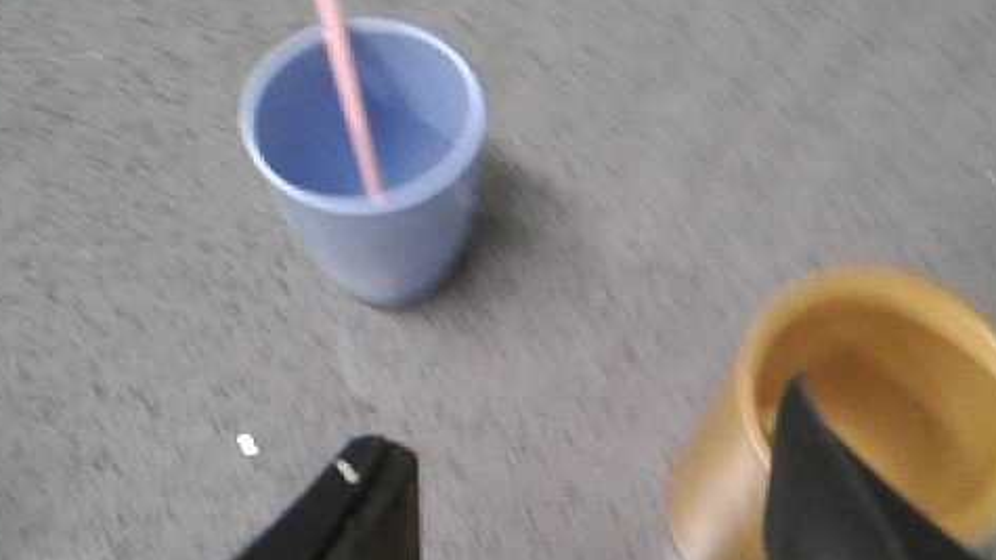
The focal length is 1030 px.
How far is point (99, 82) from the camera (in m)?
0.474
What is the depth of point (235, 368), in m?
0.411
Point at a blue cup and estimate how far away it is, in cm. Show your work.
Location: (393, 246)
Endpoints: (283, 209), (482, 97)
Span in the image = sqrt((482 - 283)^2 + (209 - 97)^2) = 228 px
Real span: about 7.6 cm
Depth = focal length * real span / span in the image = 1030 * 7.6 / 228 = 34.3 cm
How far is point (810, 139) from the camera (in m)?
0.483
